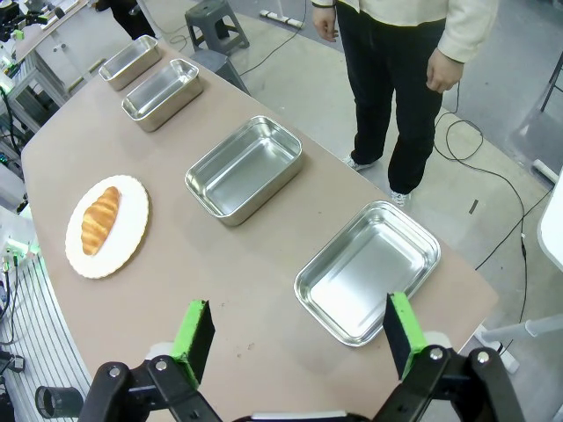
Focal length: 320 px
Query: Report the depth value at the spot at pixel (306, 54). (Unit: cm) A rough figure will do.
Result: approx. 199 centimeters
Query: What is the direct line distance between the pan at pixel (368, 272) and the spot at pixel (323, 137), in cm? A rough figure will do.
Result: approx. 135 centimeters
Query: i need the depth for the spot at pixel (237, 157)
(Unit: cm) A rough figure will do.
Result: approx. 57 centimeters
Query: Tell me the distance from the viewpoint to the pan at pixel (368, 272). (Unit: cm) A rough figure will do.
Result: approx. 45 centimeters
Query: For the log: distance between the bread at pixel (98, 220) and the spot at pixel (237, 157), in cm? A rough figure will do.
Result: approx. 29 centimeters
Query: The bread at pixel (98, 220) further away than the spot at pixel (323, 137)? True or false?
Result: false
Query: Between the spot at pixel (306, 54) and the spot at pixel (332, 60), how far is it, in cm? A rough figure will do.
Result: approx. 19 centimeters
